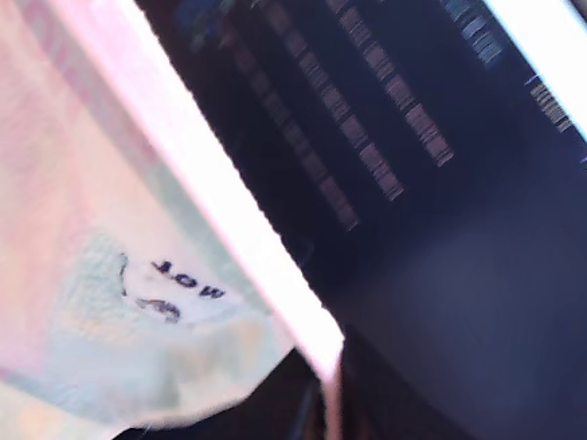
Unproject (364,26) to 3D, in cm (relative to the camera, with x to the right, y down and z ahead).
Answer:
(3.3, -9.1, 28.3)

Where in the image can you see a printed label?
[173, 290]

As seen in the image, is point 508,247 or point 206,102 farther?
point 206,102

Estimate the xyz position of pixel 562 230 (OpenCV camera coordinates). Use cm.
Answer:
(11.4, 0.4, 25.3)

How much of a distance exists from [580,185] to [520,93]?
46 millimetres

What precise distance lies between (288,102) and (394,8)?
7.3 centimetres

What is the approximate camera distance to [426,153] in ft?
0.918

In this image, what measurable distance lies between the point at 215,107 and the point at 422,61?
0.125m

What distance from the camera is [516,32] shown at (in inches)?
9.69

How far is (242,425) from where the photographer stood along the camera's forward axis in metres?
0.088

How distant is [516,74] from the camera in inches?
9.81

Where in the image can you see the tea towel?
[46,239]

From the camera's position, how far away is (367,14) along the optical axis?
0.922 feet

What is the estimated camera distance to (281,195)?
33.0cm

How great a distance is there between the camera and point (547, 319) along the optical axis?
26.4cm

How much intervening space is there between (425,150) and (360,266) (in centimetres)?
7.0

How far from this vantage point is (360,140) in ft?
0.977

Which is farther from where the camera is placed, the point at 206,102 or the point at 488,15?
the point at 206,102
